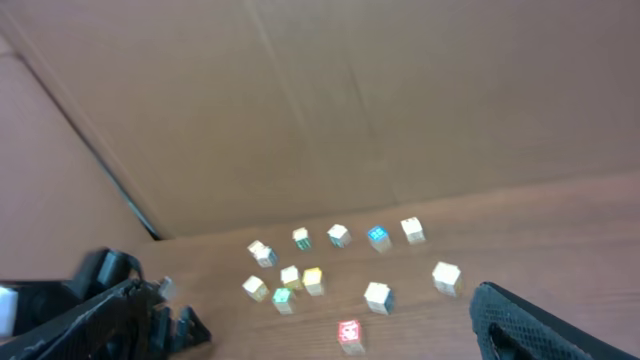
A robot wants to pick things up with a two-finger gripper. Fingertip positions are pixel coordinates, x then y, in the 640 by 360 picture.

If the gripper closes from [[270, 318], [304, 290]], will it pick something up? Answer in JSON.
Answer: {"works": true}

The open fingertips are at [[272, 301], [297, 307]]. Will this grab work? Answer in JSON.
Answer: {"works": true}

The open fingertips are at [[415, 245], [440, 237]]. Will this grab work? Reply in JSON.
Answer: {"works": false, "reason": "slips"}

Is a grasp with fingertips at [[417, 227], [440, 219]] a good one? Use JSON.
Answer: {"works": false, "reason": "finger_hits_object"}

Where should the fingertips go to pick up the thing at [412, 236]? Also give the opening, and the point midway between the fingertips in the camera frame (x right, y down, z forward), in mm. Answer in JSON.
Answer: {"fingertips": [[401, 238], [427, 229]], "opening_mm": 51, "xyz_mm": [186, 106, 620]}

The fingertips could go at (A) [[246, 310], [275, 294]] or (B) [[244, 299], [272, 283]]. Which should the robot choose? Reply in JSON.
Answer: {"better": "B", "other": "slips"}

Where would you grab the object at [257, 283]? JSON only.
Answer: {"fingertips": [[245, 295], [271, 288]]}

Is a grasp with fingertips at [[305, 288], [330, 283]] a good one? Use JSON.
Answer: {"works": true}

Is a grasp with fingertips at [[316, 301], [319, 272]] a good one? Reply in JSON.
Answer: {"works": true}

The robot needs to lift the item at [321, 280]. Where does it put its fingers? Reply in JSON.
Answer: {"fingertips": [[303, 291], [332, 281]]}

